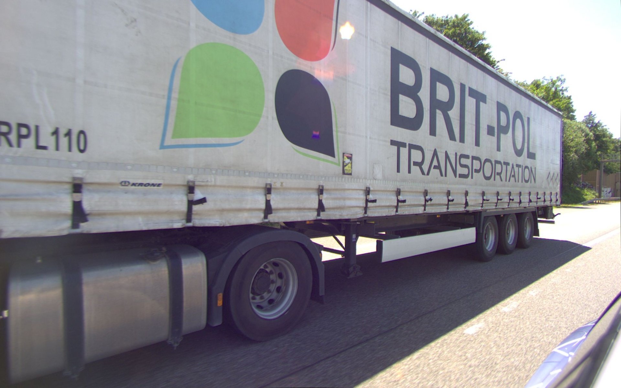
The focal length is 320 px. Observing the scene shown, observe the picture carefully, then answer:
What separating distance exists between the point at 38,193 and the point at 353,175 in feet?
9.20

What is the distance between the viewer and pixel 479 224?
6.44 meters

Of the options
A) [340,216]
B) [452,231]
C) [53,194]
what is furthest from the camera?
[452,231]

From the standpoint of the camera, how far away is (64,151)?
2.08 m

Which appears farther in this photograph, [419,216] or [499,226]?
[499,226]

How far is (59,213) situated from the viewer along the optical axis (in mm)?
2053

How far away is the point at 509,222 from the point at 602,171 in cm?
7836

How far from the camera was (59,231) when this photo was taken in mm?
2097

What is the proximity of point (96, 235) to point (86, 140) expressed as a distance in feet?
2.35

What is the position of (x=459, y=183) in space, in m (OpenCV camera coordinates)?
(2.72, -0.11, 5.70)

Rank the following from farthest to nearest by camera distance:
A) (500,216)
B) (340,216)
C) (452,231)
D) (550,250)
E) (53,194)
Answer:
(550,250)
(500,216)
(452,231)
(340,216)
(53,194)

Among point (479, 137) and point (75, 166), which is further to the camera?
point (479, 137)

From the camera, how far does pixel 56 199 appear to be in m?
2.06

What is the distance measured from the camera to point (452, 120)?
5.52 m

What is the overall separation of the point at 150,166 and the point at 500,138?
7.01 metres

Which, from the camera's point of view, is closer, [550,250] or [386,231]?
[386,231]

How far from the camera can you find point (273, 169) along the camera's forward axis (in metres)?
3.04

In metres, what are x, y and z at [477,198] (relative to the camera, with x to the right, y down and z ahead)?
(3.30, 0.15, 6.19)

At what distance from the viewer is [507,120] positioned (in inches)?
283

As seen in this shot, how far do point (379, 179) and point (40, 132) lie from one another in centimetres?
337

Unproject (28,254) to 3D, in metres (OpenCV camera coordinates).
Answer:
(-2.13, 0.47, 2.45)

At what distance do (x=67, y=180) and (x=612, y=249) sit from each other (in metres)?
11.3

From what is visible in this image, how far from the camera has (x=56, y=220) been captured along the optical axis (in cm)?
206
